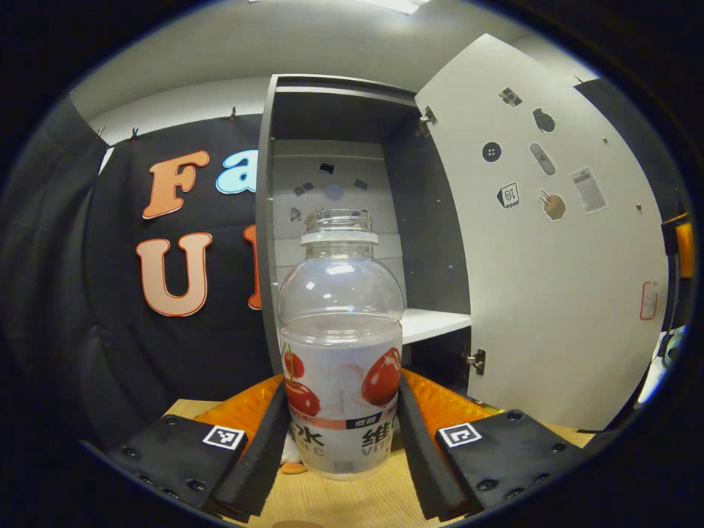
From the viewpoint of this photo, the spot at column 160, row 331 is 57.3 centimeters away.
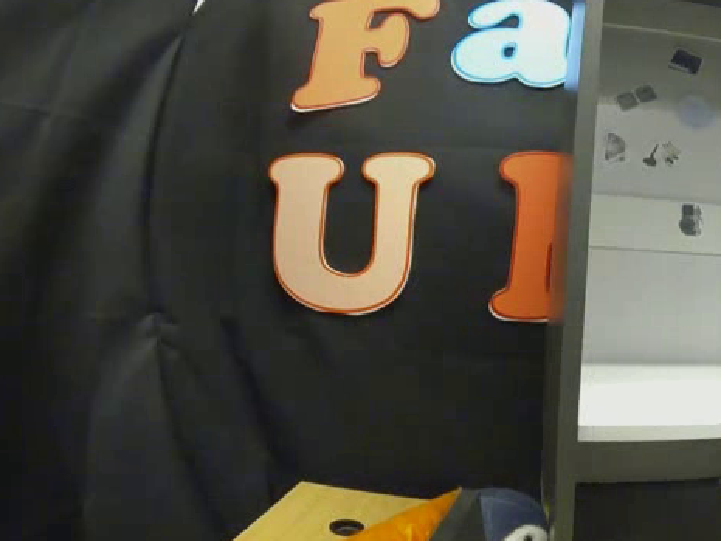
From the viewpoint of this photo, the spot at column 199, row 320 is 95.6 centimeters away.
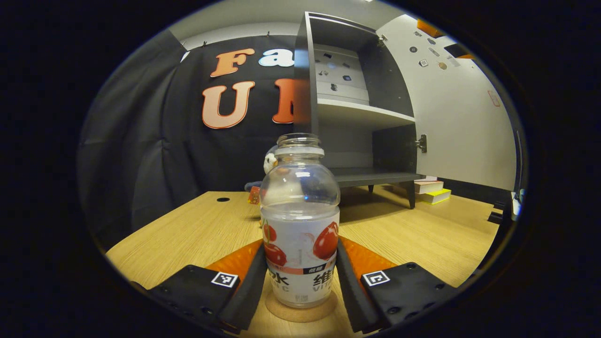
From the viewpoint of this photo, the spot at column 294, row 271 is 8.9 centimeters away.
